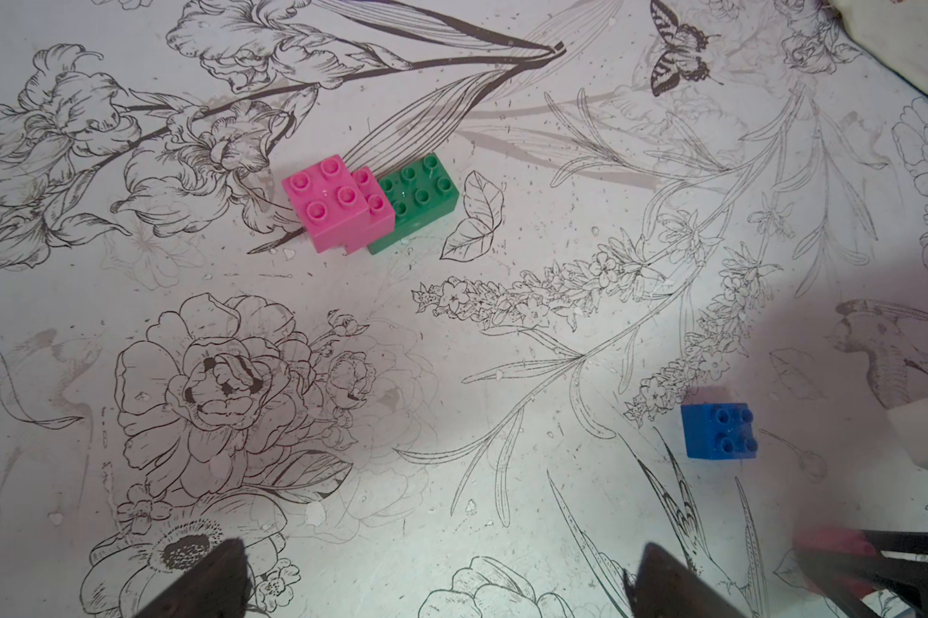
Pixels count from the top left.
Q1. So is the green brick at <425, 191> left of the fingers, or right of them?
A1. Confirmed: left.

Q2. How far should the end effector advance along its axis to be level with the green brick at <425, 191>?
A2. The green brick at <425, 191>: 18.8 centimetres.

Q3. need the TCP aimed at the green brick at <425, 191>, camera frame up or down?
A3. Needs to go up.

